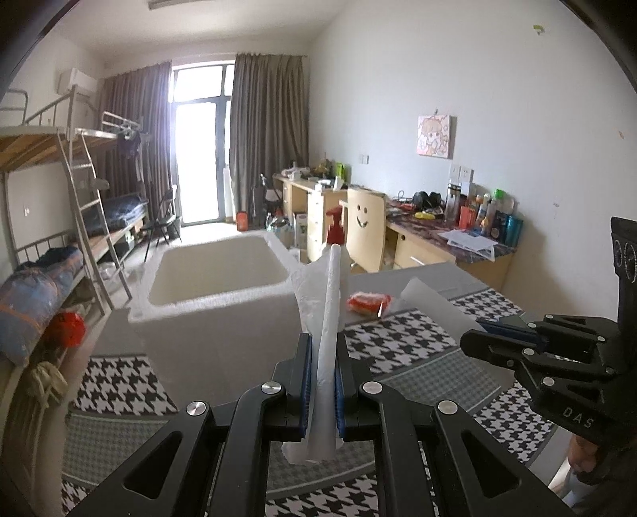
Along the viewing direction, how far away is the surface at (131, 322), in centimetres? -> 15.2 centimetres
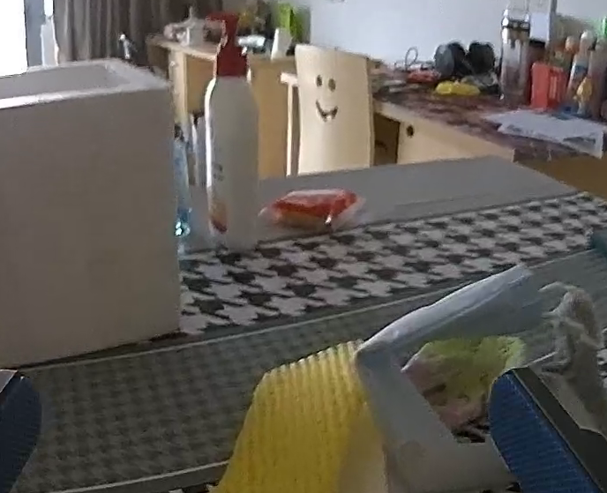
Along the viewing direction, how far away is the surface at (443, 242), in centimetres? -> 49.3 centimetres
